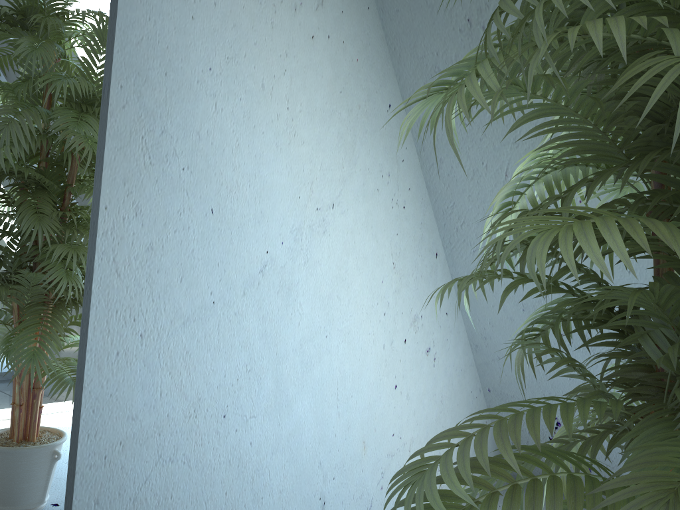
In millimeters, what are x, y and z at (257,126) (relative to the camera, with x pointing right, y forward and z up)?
(-216, 1540, 336)

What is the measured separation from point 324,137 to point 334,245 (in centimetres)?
33

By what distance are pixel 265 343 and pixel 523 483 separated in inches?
35.1

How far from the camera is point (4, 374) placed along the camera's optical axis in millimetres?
1101

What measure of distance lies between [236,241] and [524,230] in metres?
1.01

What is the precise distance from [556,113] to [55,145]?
922mm

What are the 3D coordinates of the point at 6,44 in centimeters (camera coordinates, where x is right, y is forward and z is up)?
(-61, 108, 38)

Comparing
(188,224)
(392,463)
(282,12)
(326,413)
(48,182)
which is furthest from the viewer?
(392,463)

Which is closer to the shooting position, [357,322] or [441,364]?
[357,322]

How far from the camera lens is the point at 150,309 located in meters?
1.32

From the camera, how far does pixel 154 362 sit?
1.33m

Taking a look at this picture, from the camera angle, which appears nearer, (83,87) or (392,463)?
(83,87)

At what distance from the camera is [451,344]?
2419 millimetres

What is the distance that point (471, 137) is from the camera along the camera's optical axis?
198 centimetres

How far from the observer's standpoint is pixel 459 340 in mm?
2467

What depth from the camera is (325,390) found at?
1.81 metres

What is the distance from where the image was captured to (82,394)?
120 centimetres

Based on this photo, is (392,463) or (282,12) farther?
(392,463)

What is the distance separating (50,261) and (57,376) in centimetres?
23

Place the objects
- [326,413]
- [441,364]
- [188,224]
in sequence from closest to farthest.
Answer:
[188,224]
[326,413]
[441,364]

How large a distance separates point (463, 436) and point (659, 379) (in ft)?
1.25

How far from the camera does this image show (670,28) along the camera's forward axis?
0.63 meters

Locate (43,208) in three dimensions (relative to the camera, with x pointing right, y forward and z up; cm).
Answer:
(-58, 114, 9)
